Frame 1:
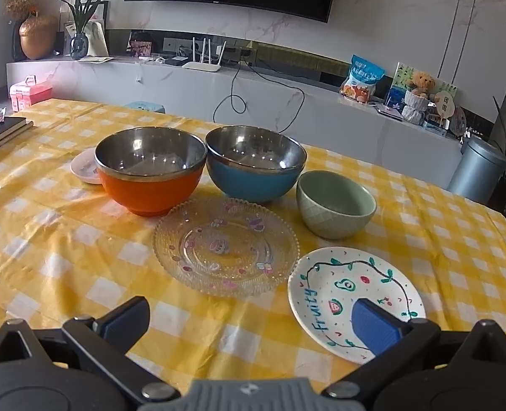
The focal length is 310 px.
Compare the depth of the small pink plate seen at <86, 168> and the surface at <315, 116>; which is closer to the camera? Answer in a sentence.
Of the surface at <315, 116> and the small pink plate seen at <86, 168>, the one nearer the lens is the small pink plate seen at <86, 168>.

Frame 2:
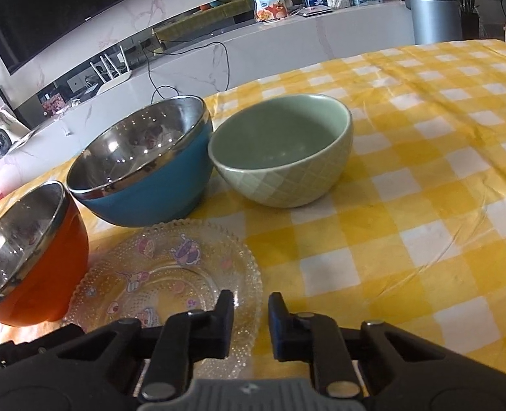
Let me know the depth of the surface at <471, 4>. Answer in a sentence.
The camera is separated from the surface at <471, 4> by 1109 mm.

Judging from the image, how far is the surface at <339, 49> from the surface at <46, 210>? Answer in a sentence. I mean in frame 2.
In the real scene, the surface at <339, 49> and the surface at <46, 210> are separated by 1399 mm, point to point.

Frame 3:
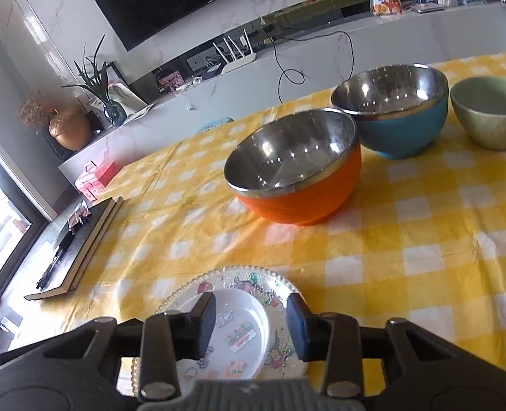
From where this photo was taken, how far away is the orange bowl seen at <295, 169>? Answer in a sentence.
Seen from the camera, the orange bowl seen at <295, 169> lies at a depth of 292 mm.

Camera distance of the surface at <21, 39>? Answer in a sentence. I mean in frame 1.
The depth of the surface at <21, 39> is 1556 mm.

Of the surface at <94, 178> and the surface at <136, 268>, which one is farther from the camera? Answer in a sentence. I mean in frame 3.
Checking the surface at <136, 268> against the surface at <94, 178>, the farther from the camera turns out to be the surface at <94, 178>.

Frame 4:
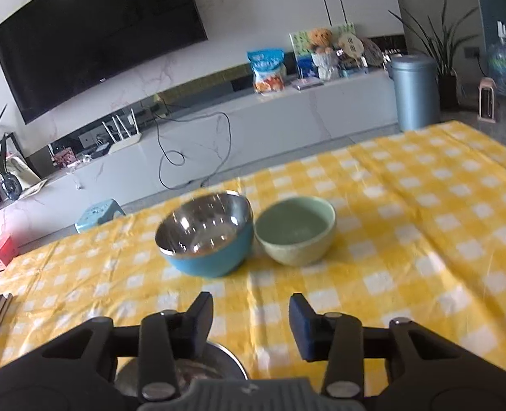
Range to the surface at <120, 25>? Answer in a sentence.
The surface at <120, 25> has a depth from the camera of 1325 mm.

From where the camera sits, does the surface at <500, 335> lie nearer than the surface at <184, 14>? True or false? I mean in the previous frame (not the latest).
True.

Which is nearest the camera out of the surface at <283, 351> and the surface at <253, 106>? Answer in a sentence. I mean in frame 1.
Of the surface at <283, 351> and the surface at <253, 106>, the lower depth value goes to the surface at <283, 351>.

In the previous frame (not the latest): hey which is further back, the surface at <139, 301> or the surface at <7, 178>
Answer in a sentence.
When the surface at <139, 301> and the surface at <7, 178> are compared by camera distance, the farther is the surface at <7, 178>.

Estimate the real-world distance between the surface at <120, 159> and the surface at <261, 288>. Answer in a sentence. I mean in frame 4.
The 3D distance between the surface at <120, 159> and the surface at <261, 288> comes to 1406 mm.

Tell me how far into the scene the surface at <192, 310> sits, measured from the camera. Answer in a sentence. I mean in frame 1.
From where the picture was taken, the surface at <192, 310> is about 249 mm away.

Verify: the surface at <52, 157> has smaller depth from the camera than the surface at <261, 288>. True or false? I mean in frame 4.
False.

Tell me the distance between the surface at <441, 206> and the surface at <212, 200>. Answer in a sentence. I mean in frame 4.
The distance of the surface at <441, 206> from the surface at <212, 200> is about 315 mm.

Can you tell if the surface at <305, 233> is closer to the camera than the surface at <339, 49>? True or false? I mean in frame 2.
True.

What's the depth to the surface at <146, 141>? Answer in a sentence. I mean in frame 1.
The depth of the surface at <146, 141> is 366 mm.

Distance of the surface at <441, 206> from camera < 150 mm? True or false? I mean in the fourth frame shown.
False.

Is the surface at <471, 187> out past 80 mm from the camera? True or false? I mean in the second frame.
True.

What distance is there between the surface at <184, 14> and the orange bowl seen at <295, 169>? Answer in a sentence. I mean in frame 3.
The segment joining the surface at <184, 14> and the orange bowl seen at <295, 169> has a length of 1561 mm.

